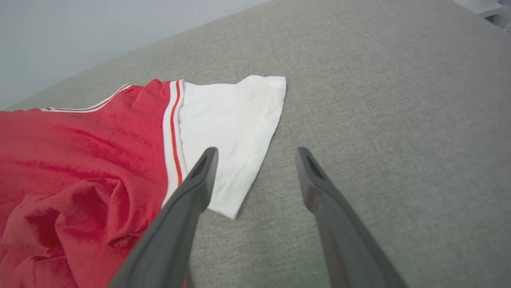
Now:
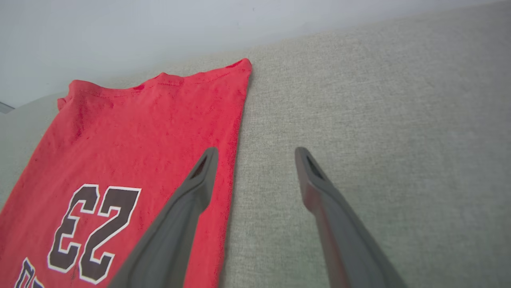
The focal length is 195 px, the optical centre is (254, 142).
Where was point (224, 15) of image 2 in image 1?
[162, 24]
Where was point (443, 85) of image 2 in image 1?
[277, 18]
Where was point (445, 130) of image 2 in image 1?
[274, 34]
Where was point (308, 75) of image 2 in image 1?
[208, 33]
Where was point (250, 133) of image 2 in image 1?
[170, 64]
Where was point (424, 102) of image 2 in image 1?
[266, 27]
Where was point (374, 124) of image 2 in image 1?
[239, 41]
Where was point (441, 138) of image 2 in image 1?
[272, 38]
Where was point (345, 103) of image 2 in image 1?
[225, 38]
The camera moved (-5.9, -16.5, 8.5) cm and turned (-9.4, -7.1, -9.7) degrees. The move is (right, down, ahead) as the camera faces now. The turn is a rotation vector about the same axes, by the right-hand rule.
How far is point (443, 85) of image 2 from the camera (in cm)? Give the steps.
Match in image 1: (277, 18)
Lens distortion: too large to triangulate
Depth ~ 15.7 cm
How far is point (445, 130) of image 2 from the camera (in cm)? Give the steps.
Match in image 1: (274, 34)
Lens distortion: too large to triangulate
Depth ~ 14.0 cm
